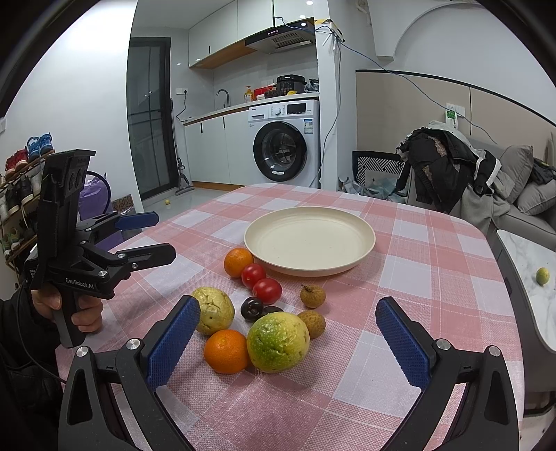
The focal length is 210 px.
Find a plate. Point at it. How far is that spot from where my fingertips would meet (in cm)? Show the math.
Where the fingertips would meet: at (289, 298), depth ≈ 12.9 cm
Plate: at (305, 241), depth ≈ 33.0 cm
Forward = object depth - fingertip depth = 33.0 - 12.9 = 20.1 cm
Right of the fingertips ≈ 2.7 cm
Down from the fingertips ≈ -3.3 cm
Straight-line distance = √(forward² + right² + down²) = √(20.1² + 2.7² + (-3.3)²) = 20.5 cm
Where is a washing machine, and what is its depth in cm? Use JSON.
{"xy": [284, 130], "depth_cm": 147.2}
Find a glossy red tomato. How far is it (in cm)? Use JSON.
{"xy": [267, 290], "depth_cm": 21.7}
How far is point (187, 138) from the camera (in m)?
2.363
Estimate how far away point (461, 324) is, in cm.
16.7
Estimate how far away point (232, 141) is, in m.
1.968
